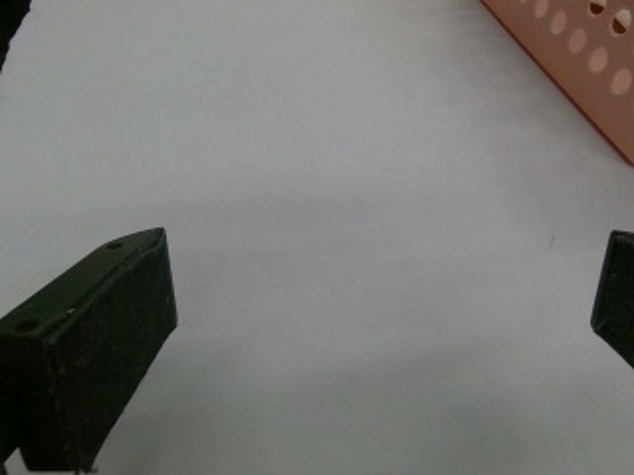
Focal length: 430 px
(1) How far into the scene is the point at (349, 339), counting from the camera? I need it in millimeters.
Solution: ~123 mm
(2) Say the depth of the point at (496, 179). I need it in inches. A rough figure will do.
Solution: ~6 in
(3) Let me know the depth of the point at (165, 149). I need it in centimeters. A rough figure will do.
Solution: ~16 cm
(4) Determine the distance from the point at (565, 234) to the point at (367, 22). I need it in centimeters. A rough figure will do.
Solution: ~15 cm
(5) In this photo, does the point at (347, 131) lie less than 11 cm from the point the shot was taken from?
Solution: no
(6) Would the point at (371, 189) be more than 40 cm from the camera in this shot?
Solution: no
